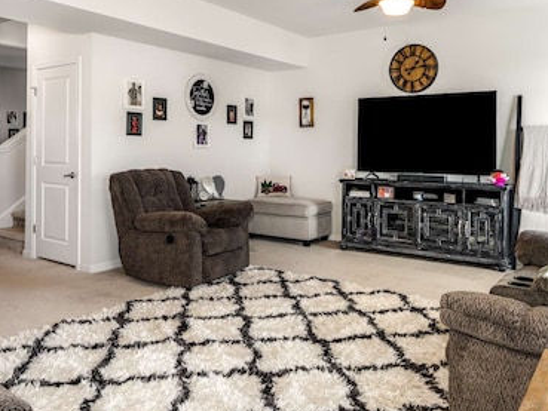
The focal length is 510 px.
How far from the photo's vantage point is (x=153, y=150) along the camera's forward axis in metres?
5.28

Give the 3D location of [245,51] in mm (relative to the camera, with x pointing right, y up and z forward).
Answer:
(-310, 1693, 5446)

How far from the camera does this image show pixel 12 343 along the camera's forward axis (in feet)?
9.91

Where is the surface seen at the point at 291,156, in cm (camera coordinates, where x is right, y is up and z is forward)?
(24, 67, 685)

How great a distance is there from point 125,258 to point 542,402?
3.76 m

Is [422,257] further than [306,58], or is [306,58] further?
[306,58]

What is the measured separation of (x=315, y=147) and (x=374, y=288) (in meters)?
2.79

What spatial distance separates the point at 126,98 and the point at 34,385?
3.06m

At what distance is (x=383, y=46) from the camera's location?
594 cm

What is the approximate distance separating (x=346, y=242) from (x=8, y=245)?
12.5 ft

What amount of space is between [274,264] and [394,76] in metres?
2.65

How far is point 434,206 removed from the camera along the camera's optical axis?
5299 millimetres

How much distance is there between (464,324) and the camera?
1.94 metres

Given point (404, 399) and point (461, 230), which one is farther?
point (461, 230)

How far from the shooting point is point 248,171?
22.0 feet

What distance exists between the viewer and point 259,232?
6.37 metres

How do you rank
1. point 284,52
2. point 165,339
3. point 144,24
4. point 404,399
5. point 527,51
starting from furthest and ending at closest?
point 284,52, point 527,51, point 144,24, point 165,339, point 404,399

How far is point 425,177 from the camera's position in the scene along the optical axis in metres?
5.57

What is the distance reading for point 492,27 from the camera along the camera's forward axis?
5243 millimetres

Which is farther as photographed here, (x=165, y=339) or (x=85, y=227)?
(x=85, y=227)

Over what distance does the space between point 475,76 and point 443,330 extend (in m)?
3.19

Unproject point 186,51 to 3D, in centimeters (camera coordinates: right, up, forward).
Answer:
(-95, 168, 540)

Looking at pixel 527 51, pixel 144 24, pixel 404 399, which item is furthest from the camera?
pixel 527 51
